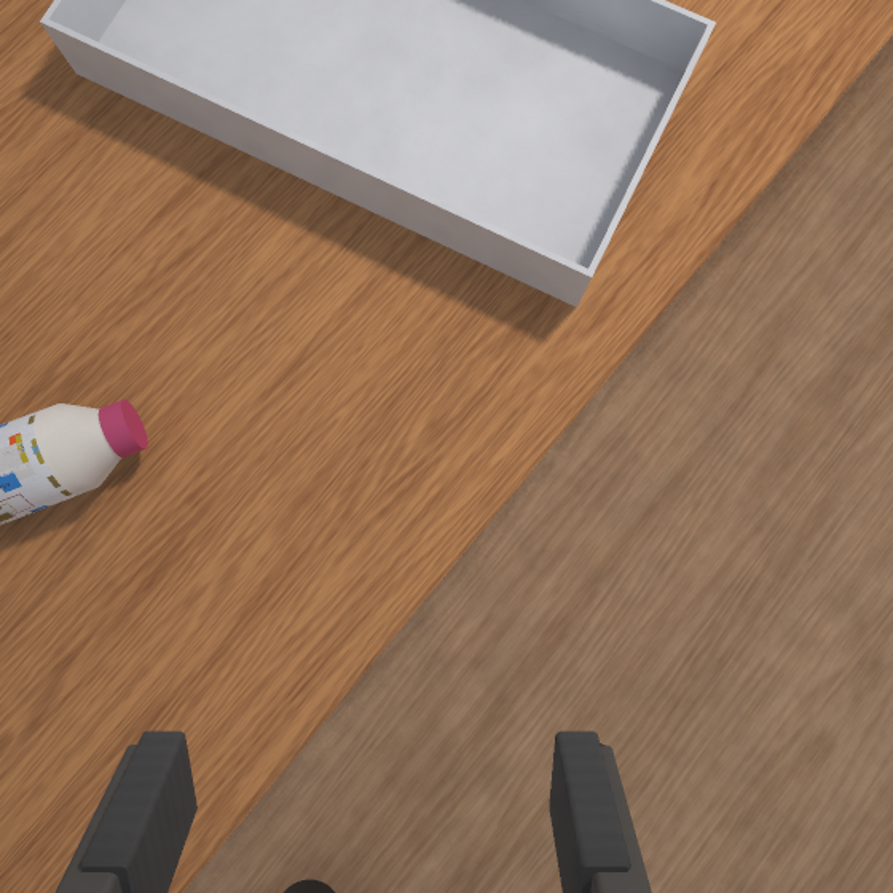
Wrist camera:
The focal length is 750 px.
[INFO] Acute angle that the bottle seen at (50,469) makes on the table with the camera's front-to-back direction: 65 degrees
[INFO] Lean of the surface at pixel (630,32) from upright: 0 degrees
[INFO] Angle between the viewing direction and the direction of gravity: 11 degrees
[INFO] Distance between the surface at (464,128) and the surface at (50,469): 12.6 inches
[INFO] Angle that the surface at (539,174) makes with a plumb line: 90 degrees
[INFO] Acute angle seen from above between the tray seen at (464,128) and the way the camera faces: 67 degrees
